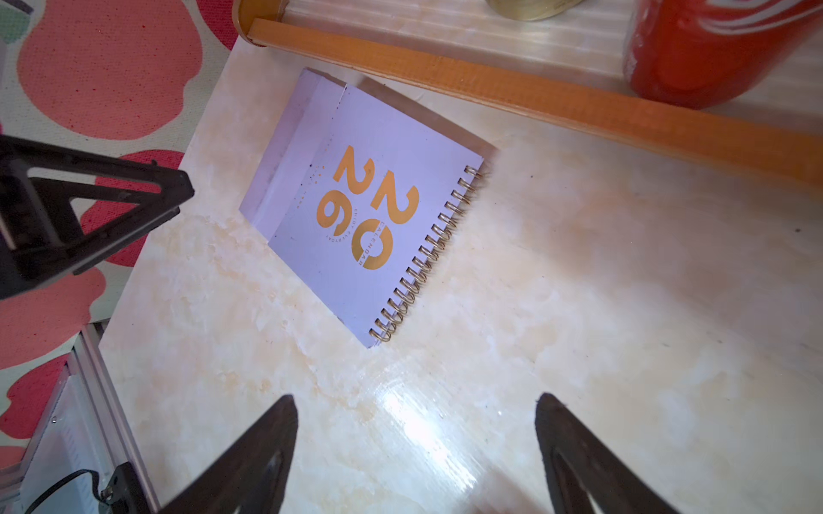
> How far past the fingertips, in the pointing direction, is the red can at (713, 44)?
Roughly 7 centimetres ahead of the tips.
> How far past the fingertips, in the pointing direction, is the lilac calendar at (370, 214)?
Roughly 15 centimetres ahead of the tips.
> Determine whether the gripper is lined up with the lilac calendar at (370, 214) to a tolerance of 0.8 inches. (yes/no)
no
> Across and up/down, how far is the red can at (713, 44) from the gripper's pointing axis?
Move 12 centimetres right and 10 centimetres up.
